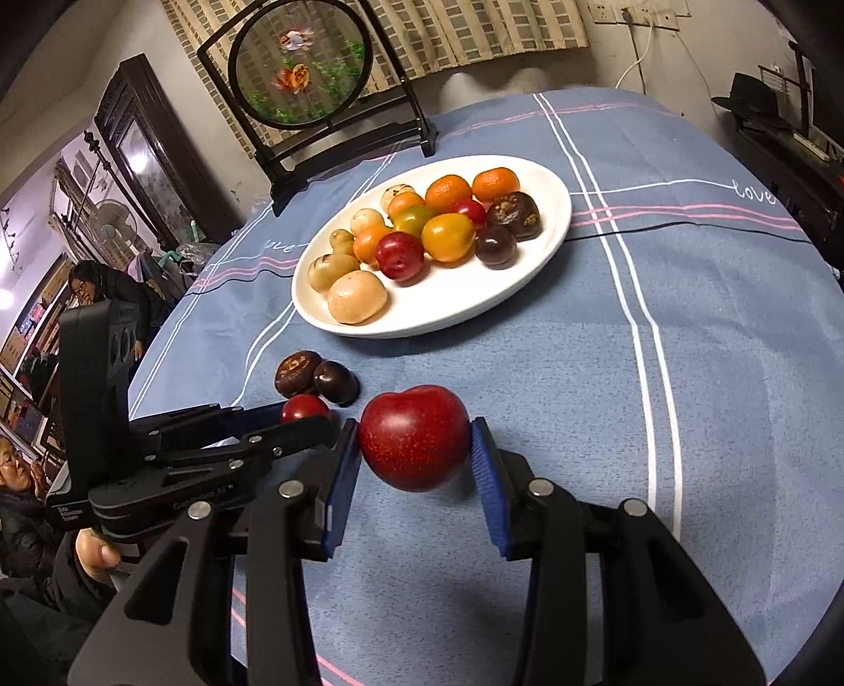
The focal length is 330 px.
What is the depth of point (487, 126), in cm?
44.3
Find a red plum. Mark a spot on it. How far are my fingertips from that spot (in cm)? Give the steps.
Where the fingertips would meet: pixel (420, 434), depth ≈ 12.9 cm
Red plum: pixel (414, 436), depth ≈ 10.4 cm
Forward = object depth − fingertip depth = 10.4 − 12.9 = -2.5 cm
Right of the fingertips ≈ -0.2 cm
Down from the fingertips ≈ -0.7 cm
Straight-line distance = √(forward² + right² + down²) = √((-2.5)² + (-0.2)² + (-0.7)²) = 2.6 cm
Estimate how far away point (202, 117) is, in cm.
103.3
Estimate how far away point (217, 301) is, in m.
0.42
